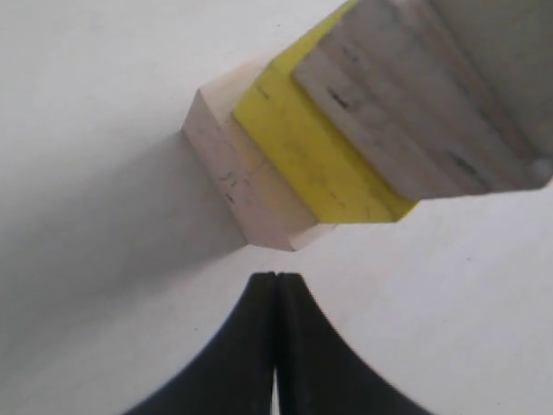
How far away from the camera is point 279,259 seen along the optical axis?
26.3cm

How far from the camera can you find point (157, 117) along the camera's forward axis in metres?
0.245

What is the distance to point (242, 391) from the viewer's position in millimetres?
67

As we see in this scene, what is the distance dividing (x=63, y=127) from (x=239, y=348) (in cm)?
19.4

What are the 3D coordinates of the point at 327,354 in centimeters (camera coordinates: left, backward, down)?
(-0.9, -7.9, 2.6)

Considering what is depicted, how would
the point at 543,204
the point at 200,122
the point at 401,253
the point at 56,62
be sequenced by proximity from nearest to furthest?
the point at 200,122 → the point at 56,62 → the point at 401,253 → the point at 543,204

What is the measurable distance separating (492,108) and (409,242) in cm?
22.1

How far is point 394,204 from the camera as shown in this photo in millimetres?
120

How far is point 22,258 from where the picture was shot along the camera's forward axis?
0.731 ft

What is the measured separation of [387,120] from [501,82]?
0.089 ft

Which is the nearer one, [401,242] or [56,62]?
[56,62]

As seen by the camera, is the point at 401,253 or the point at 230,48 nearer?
the point at 230,48

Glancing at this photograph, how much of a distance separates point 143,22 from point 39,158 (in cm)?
9.2

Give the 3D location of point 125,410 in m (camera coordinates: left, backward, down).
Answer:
(0.078, -0.235, 0.103)

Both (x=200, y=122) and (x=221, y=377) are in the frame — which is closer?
(x=221, y=377)

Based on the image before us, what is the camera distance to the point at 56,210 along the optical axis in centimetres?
22.8

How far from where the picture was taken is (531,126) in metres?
0.077

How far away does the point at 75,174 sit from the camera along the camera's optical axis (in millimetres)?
231

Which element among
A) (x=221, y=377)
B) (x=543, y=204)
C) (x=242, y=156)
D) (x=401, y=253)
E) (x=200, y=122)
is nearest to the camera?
(x=221, y=377)

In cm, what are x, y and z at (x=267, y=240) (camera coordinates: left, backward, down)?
(0.4, -21.3, 1.6)

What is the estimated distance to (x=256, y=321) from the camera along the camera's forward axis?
9.0 centimetres

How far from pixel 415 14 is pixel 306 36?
0.050m

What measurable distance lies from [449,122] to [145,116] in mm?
193
